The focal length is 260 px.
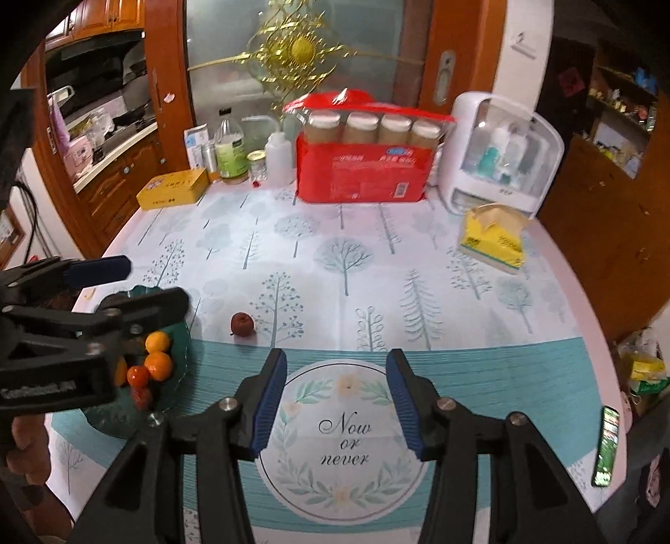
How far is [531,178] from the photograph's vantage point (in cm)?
40.4

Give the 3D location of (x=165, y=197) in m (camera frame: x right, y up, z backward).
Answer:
(-0.405, 0.215, -0.483)

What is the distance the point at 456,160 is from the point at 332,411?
49.5 centimetres

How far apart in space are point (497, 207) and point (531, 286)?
0.574ft

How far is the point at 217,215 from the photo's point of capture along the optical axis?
18.77 inches

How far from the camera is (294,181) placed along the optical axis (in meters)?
0.568

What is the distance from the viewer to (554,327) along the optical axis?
13.46 inches

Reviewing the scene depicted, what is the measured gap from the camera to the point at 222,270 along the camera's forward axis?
1.261 ft

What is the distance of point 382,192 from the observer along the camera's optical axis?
0.498 m

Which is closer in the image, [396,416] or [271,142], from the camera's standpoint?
[396,416]

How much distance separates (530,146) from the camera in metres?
0.380

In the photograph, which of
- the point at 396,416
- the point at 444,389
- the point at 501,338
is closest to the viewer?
the point at 396,416

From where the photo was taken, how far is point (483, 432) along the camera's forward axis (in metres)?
0.064

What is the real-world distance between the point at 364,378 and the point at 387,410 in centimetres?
4.8

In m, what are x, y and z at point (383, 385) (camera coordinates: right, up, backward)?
(0.057, -0.116, -0.287)

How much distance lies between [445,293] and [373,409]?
0.707 feet

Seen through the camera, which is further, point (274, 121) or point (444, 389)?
point (274, 121)
